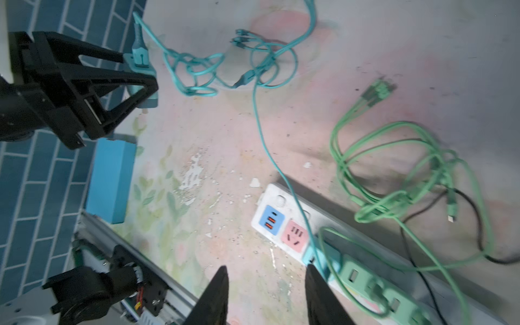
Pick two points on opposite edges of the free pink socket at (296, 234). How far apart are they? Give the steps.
True span: about 3.4 cm
Opposite edges: (289, 246), (301, 226)
Apparent span = sqrt((301 - 289)^2 + (246 - 226)^2) = 23 px
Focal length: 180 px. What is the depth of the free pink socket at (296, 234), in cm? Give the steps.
Distance = focal length * true span / apparent span = 180 * 3.4 / 23 = 26.6 cm
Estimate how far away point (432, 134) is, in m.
0.24
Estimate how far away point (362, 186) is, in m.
0.27
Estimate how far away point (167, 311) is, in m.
0.40
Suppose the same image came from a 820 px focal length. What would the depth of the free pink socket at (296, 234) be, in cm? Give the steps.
Distance = focal length * true span / apparent span = 820 * 3.4 / 23 = 121.2 cm
